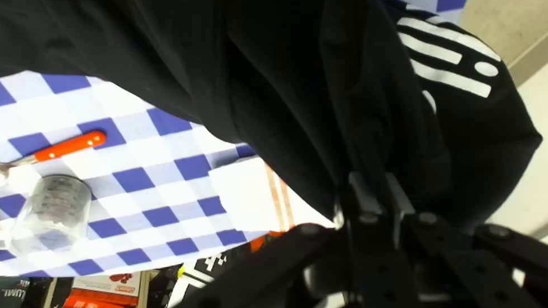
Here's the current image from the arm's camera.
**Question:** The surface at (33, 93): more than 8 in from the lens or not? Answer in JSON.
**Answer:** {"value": true}

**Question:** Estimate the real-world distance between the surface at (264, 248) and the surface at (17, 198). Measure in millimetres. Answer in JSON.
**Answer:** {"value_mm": 544}

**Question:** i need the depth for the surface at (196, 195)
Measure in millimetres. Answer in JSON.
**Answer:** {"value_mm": 595}

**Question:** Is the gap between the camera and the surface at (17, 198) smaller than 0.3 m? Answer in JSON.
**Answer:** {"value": false}

